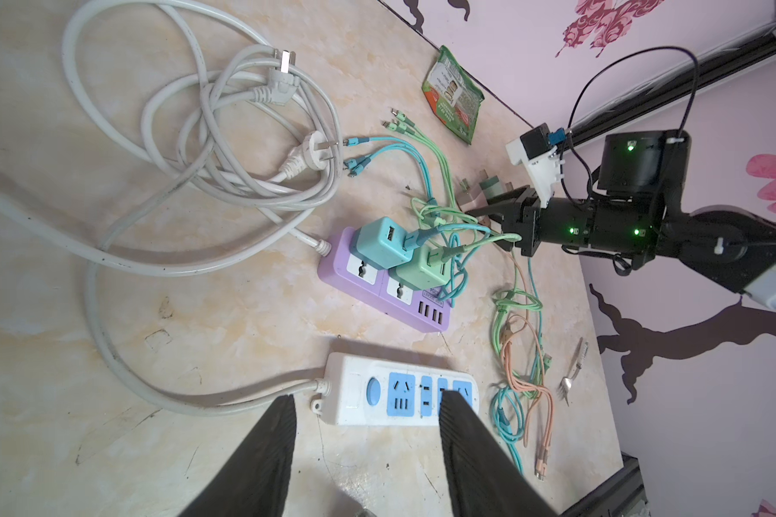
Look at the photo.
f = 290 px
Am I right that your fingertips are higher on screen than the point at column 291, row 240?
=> No.
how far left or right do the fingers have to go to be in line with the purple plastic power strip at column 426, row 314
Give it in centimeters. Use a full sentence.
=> The TCP must translate sideways to align with the purple plastic power strip at column 426, row 314, by 6.9cm right.
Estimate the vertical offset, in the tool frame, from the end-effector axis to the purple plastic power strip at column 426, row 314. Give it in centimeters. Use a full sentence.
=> In the tool frame, the vertical correction needed to align with the purple plastic power strip at column 426, row 314 is 11.6cm down.
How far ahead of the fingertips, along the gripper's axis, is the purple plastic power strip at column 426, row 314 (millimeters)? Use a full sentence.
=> Along the tool axis, the purple plastic power strip at column 426, row 314 sits beyond the tool tip by 188mm.
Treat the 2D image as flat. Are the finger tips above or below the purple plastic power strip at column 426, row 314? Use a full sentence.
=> The finger tips appear below the purple plastic power strip at column 426, row 314 in the 2D image.
